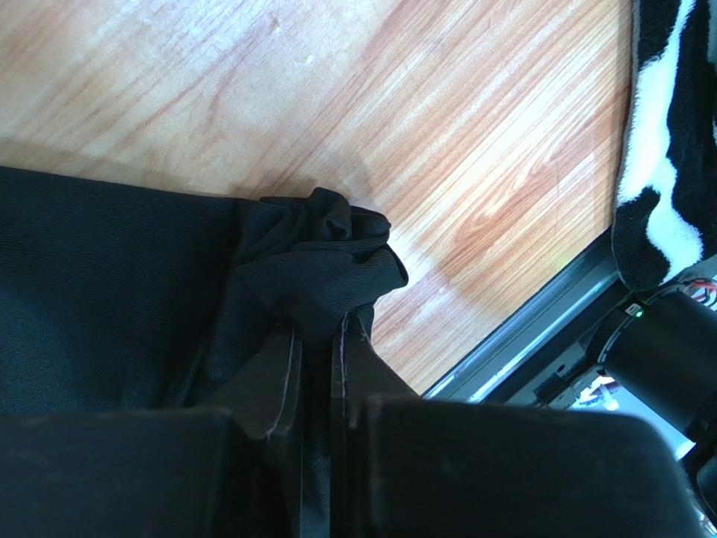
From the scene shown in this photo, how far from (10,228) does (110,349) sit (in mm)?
46

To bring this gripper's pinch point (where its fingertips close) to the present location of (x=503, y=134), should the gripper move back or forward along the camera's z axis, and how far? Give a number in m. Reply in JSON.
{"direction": "forward", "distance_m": 0.026}

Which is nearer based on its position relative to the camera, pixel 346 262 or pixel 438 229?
pixel 346 262

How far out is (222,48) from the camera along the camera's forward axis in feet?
0.362

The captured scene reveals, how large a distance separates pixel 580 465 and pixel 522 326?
25.0cm

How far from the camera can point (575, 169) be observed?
0.208m

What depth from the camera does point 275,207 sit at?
0.135m

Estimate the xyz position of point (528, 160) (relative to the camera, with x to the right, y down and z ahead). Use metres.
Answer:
(0.064, -0.042, 0.190)

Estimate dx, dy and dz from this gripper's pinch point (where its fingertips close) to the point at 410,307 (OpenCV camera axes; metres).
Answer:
(0.035, -0.001, 0.055)

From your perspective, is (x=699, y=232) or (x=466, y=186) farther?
(x=699, y=232)

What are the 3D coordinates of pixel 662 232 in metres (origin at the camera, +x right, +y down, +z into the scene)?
(0.158, -0.019, 0.265)

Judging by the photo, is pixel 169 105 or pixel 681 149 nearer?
pixel 169 105

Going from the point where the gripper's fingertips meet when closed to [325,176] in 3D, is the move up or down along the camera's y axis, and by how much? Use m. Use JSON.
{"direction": "up", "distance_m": 0.045}

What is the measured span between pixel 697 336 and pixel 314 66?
23.9cm

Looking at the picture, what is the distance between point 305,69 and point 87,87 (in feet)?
0.173

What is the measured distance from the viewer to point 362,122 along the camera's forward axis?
141mm

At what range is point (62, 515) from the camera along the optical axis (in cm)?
2.9

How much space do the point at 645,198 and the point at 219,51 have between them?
0.201 metres

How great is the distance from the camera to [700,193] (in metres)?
0.266

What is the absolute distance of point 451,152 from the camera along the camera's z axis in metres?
0.167

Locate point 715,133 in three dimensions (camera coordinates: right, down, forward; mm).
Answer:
(154, -59, 221)

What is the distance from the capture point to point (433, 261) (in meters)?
0.195

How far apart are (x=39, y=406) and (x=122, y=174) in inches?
2.98

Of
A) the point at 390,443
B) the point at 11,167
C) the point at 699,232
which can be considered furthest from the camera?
the point at 699,232

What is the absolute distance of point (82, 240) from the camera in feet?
0.379

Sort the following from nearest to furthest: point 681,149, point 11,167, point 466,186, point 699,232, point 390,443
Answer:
point 390,443, point 11,167, point 466,186, point 681,149, point 699,232

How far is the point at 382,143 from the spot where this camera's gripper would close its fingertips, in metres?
0.059
